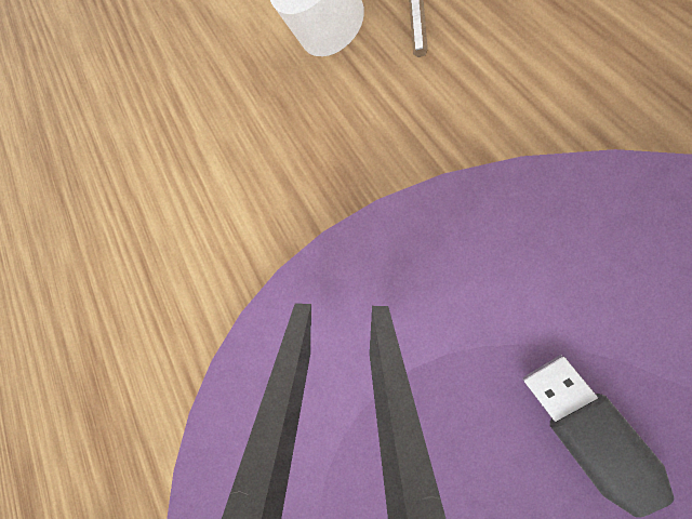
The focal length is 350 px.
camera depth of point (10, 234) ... 22.6 cm
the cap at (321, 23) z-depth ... 13.1 cm
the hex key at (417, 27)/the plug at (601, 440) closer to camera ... the plug
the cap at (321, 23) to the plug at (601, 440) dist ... 15.6 cm
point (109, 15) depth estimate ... 21.7 cm
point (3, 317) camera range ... 21.5 cm
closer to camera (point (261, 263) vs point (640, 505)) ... point (640, 505)
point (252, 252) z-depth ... 14.8 cm
